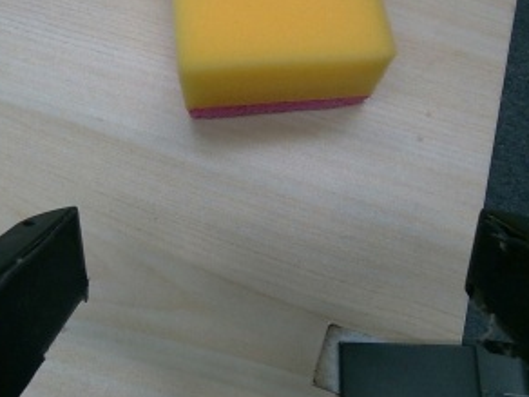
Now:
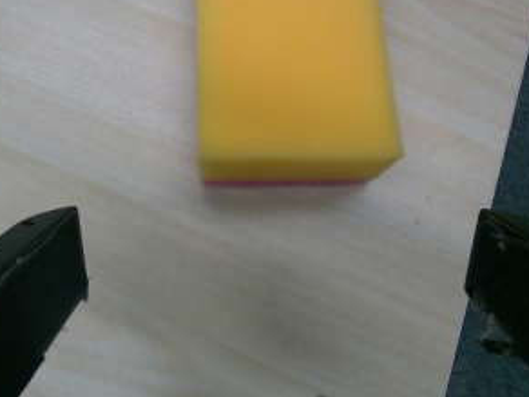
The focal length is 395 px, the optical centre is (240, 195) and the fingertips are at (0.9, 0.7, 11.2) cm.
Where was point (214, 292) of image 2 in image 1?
[210, 224]
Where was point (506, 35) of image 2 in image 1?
out of view
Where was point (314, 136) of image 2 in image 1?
[300, 39]
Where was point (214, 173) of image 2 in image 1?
[199, 93]
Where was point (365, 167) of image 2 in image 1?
[358, 75]
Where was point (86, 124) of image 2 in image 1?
[66, 68]
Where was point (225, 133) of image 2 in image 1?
[205, 43]
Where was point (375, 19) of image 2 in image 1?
out of view
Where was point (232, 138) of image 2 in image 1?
[213, 47]
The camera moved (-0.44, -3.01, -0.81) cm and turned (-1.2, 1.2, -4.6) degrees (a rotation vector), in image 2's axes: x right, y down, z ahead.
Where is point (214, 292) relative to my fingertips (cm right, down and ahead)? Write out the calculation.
Same point in image 1: (210, 224)
Lens distortion: small
Corrected for the turn = (210, 224) rotated by (1.2, -1.2, 4.6) degrees = (200, 213)
Shift in y = 213 - 292 = -79 px
Pixels from centre = 213 - 195 = 18 px
Depth = (focal length * move down - pixels from centre * move ahead) / shift = (395 * (-3.01) - 18 * (-0.81)) / (-79) = (-1188.95 - (-14.58)) / (-79) = -1174.37 / (-79) = 14.9 cm
Right of the camera = (x - centre x) * depth / focal length = (214 - 240) * 14.9 / 395 = -1.0 cm
Down from the camera = (y - centre y) * depth / focal length = (292 - 195) * 14.9 / 395 = 3.7 cm
From the fingertips = (right, down, depth) - fingertips = (-1.0, 3.7, 14.9) - (0.9, 0.7, 11.2) = (-1.9, 3.0, 3.7) cm
If I closed now, would that point be between the fingertips? no
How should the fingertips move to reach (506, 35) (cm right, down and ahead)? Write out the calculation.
Same point in image 1: out of view, so can't triangulate
Depth by eye: about 18.5 cm
Right of the camera: about 12.6 cm
Down from the camera: about -7.6 cm
From the fingertips = (right, down, depth) - fingertips = (12.6, -7.6, 18.5) - (0.9, 0.7, 11.2) = (11.7, -8.3, 7.3) cm
If I closed now, would that point be between the fingertips? no
